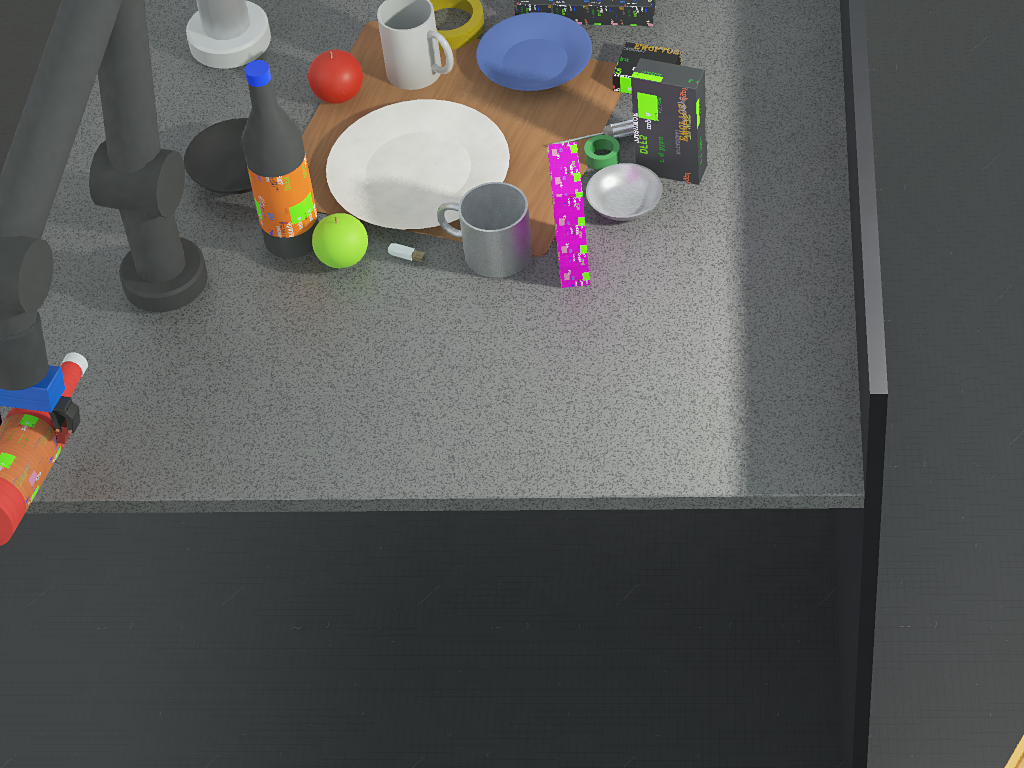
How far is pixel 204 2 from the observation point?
3.416 m

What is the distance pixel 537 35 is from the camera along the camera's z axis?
345.5 cm

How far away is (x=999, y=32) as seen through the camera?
15.201 feet

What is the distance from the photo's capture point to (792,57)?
3.396 meters

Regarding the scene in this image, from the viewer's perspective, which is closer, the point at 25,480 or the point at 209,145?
the point at 25,480

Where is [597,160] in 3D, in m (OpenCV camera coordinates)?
(0.114, -0.298, 3.267)

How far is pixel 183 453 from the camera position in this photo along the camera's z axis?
9.911 ft

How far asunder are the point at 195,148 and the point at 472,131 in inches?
14.84

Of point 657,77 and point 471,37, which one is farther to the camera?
point 471,37

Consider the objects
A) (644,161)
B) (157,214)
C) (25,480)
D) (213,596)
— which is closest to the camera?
(25,480)

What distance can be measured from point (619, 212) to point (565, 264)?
0.490ft

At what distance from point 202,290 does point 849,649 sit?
3.323 feet

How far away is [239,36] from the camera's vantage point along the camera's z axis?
3.464 meters

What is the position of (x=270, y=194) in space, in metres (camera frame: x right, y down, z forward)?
(-0.308, -0.242, 3.133)

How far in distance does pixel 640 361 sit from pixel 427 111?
0.537 metres

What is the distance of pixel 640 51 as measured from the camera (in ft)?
11.096

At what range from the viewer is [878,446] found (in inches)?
110.64
